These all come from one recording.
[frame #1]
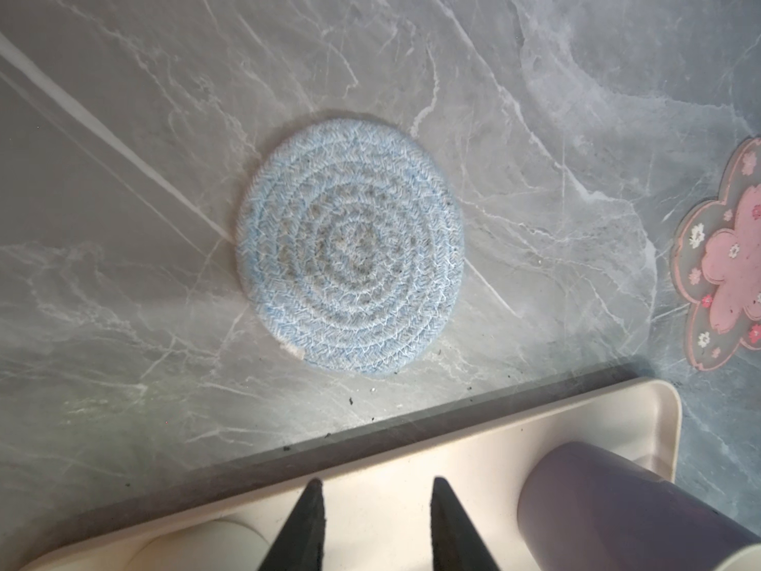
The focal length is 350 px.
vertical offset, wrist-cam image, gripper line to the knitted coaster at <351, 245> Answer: Up: 4.0 centimeters.
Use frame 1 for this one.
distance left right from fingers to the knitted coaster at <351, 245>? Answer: Left: 1.0 centimeters.
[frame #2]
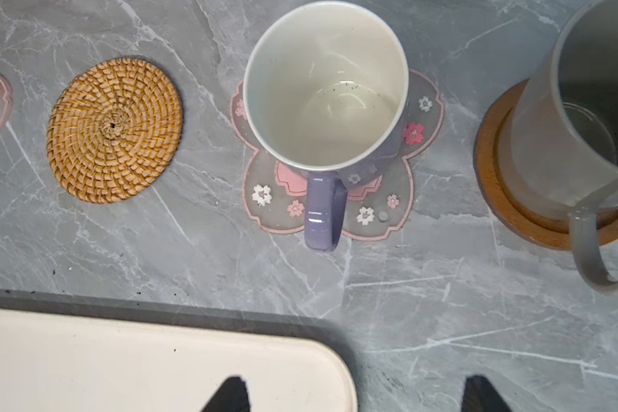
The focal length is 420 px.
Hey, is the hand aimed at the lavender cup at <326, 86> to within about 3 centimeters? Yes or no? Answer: Yes.
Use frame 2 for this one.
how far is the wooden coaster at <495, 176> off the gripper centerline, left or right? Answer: Right: 9.3 centimeters.
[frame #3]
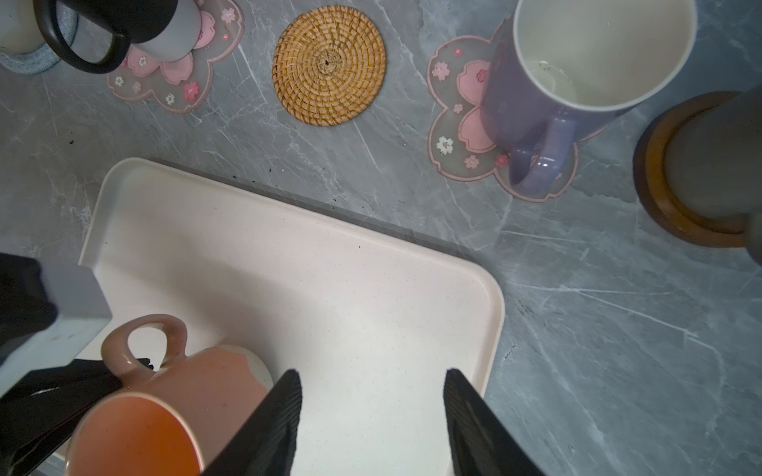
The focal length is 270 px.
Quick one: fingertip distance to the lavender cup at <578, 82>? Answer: 25.3 centimeters.
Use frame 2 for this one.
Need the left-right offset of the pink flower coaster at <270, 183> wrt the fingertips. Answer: Left: 5.6 centimeters.
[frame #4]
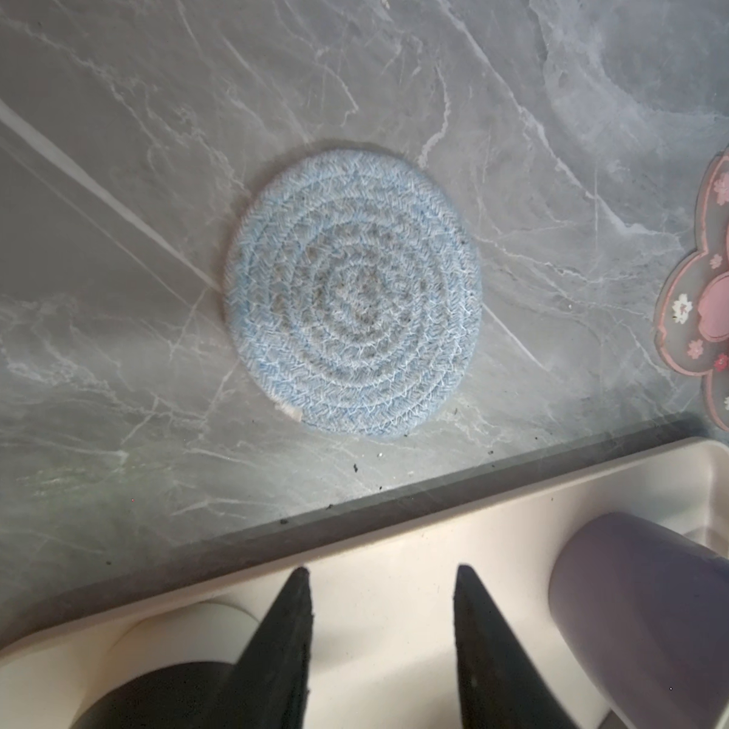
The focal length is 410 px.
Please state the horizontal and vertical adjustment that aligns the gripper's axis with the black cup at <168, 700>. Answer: Left: 6.3 centimeters, down: 5.3 centimeters.
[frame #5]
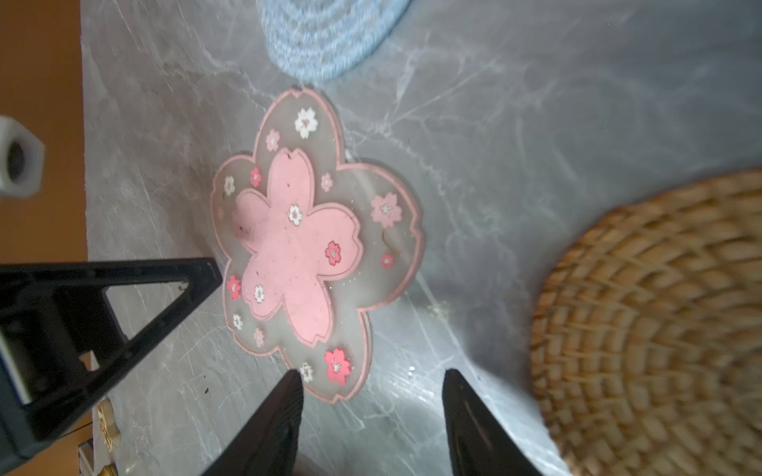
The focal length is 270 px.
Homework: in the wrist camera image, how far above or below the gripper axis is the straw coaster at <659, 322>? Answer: Up: 3.4 centimeters.
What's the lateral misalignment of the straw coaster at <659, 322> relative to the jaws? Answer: Right: 8.0 centimeters.
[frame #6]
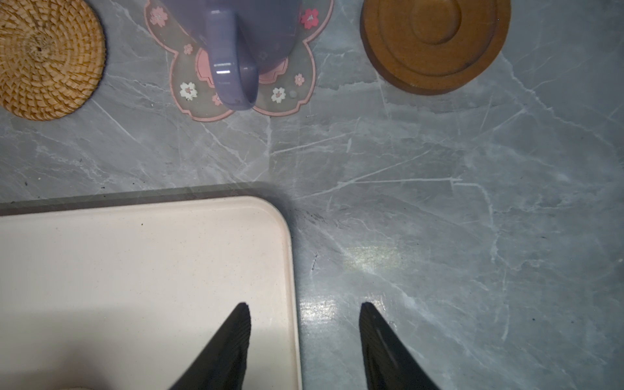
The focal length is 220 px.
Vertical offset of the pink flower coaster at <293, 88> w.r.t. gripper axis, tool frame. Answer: Up: 7.5 centimeters.
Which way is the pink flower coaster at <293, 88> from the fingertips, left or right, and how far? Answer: Left: 0.7 centimeters.
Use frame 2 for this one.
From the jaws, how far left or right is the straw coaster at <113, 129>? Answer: Left: 17.8 centimeters.
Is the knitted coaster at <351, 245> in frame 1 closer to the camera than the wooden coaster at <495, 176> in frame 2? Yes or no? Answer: Yes.
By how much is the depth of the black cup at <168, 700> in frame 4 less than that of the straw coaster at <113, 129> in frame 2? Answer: 19.7 centimeters.
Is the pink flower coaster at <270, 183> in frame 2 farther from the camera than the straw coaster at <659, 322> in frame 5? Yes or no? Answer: Yes.
